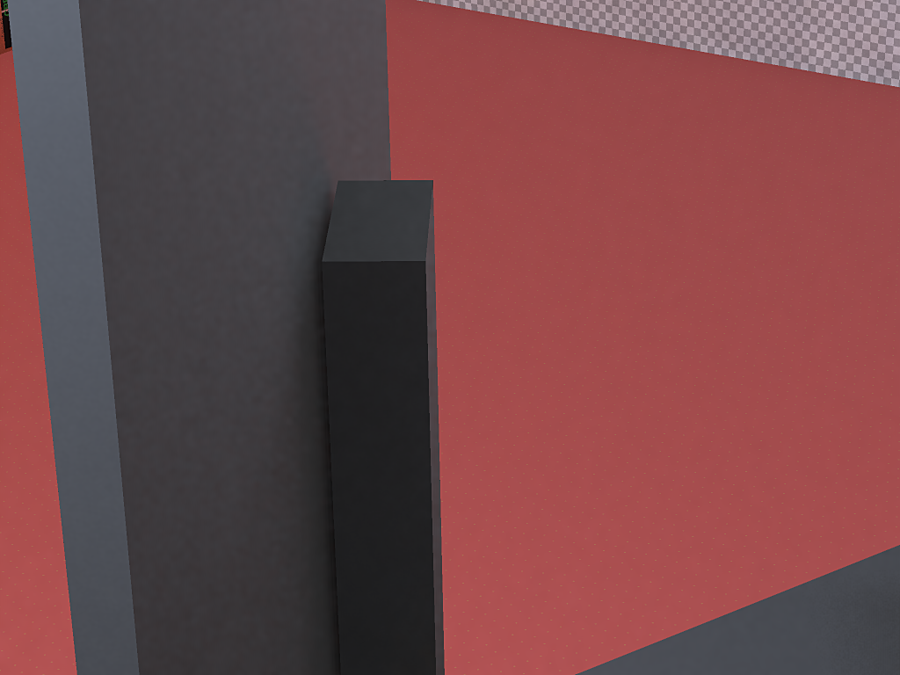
Tell me if the spot at pixel 586,345 is nearer to the camera than 6.3 m. True or false? True.
How far into the scene is the spot at pixel 713,176, counting from the camera? A rough figure will do. 3.4 m.
Do you think the spot at pixel 569,655 or the spot at pixel 841,291 is closer to the camera? The spot at pixel 569,655.
Please compare the spot at pixel 807,162 and the spot at pixel 765,358 and say which is nearer to the camera. The spot at pixel 765,358.
